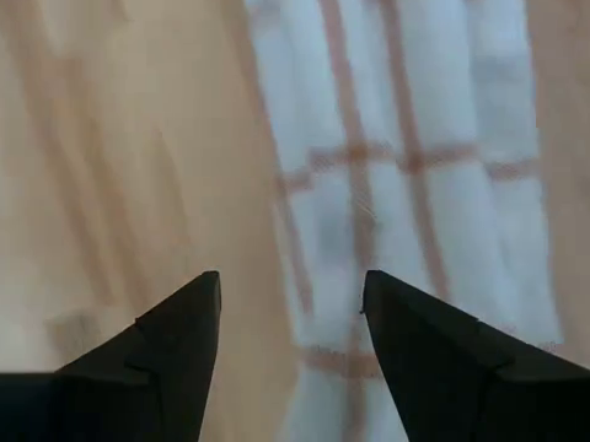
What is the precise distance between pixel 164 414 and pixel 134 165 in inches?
5.66

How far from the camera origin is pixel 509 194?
0.516ft

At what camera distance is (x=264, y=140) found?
17.1 cm

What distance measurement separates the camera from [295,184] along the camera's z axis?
0.555 ft

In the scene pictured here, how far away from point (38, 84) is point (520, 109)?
216mm

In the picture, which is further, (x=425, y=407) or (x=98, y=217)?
(x=98, y=217)

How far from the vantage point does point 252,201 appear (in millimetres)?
172

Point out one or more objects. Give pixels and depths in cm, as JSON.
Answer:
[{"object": "towel", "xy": [407, 184], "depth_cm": 16.3}]

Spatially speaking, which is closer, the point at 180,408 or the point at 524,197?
the point at 180,408

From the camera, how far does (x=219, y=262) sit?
174 mm

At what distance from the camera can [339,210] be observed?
16.6 cm

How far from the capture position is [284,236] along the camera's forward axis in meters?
0.170

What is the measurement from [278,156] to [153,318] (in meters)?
0.109

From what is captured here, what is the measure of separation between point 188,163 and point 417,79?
0.102 metres

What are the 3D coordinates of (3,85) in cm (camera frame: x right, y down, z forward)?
(-15.0, -7.0, 19.0)

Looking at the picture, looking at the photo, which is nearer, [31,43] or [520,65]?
[520,65]

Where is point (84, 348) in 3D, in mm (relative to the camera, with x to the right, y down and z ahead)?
(-102, 62, 183)

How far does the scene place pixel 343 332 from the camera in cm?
16.6
